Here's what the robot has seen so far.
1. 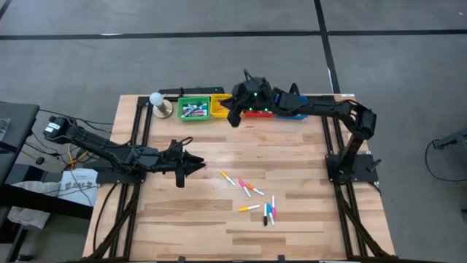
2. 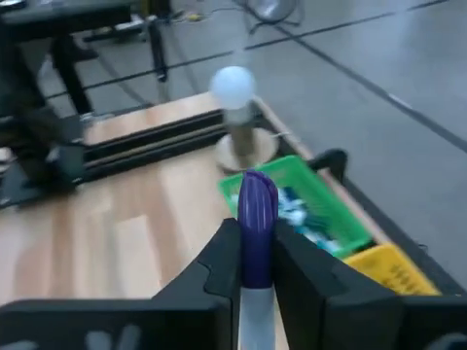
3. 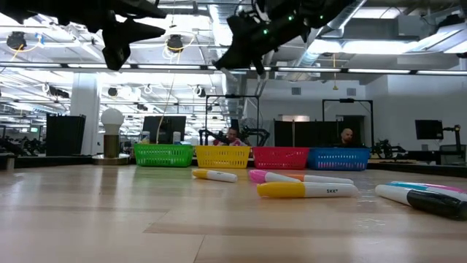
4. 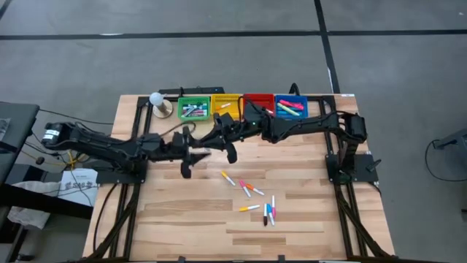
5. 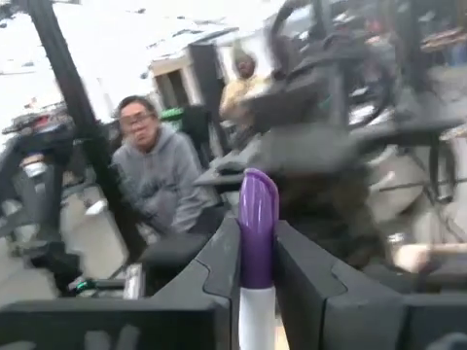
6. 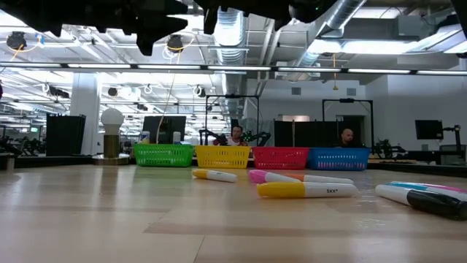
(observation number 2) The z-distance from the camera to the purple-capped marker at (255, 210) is 100 millimetres.
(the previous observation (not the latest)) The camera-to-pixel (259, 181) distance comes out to 100 millimetres.
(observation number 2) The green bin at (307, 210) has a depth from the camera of 391 millimetres.
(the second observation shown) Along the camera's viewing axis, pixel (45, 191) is 462 millimetres out.
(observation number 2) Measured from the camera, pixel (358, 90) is 2243 millimetres away.
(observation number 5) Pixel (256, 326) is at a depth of 95 millimetres.
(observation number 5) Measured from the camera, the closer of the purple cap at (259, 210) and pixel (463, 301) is pixel (463, 301).
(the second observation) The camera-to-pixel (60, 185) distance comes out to 469 millimetres.
